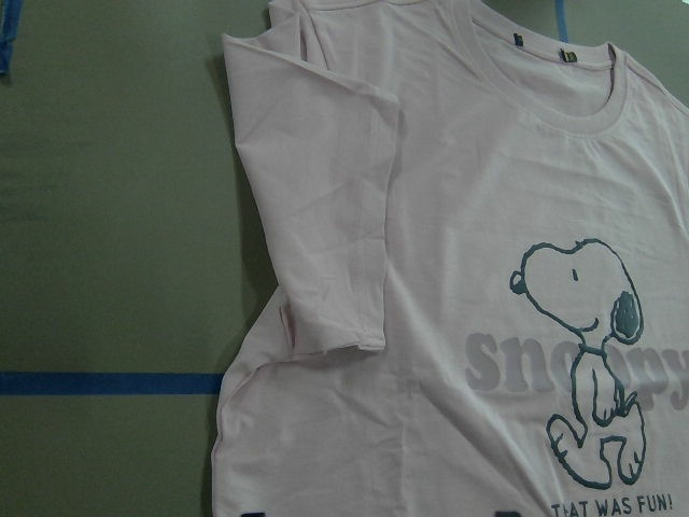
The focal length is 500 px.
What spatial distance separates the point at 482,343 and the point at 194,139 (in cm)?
21.2

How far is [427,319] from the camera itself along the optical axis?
0.30m

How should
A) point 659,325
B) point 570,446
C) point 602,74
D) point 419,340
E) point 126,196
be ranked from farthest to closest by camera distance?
point 602,74 → point 659,325 → point 570,446 → point 419,340 → point 126,196

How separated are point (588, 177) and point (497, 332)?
0.17m

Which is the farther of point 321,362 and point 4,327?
point 321,362

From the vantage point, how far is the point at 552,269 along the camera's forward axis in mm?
356

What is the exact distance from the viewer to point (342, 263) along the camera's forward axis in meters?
0.29

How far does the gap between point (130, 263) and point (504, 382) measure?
0.23 meters

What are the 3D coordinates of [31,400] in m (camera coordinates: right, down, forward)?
(-0.137, 0.061, 0.218)

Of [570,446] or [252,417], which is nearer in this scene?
[252,417]

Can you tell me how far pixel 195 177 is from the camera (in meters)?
0.27

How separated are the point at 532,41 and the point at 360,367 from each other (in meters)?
0.32

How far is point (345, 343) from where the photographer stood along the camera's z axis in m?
0.27

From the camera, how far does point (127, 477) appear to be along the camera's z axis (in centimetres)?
22.4

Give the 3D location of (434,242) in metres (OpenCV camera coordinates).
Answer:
(0.058, -0.012, 0.323)

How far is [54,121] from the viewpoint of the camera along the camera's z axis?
0.25 m

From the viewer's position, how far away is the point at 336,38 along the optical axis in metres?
0.34

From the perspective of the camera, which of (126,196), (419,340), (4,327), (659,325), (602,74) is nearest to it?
(4,327)

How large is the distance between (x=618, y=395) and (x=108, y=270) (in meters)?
0.33

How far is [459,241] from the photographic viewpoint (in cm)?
33.0

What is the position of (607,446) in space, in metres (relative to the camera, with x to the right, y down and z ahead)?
(0.174, 0.123, 0.332)

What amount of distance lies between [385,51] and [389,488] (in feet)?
0.93

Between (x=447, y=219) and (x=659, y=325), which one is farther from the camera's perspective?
(x=659, y=325)
